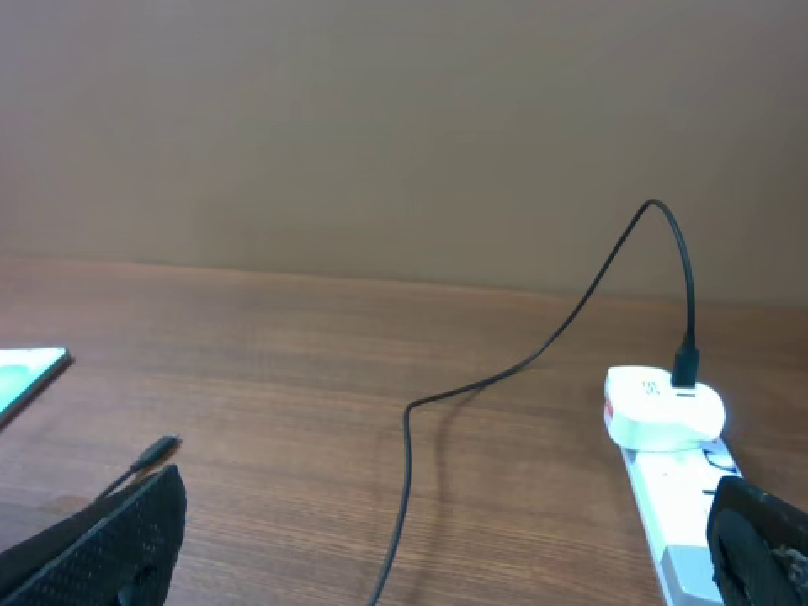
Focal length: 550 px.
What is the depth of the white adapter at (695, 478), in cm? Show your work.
Physical size ≈ 6.5 cm
Edge pixels: (635, 493), (736, 468)
Size in the image = √((736 - 635)² + (493 - 468)²) = 104 px
Distance = focal length · physical size / size in the image = 550 · 6.5 / 104 = 34.4 cm
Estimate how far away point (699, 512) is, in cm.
29.6
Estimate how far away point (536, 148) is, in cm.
56.5
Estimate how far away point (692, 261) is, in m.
0.59
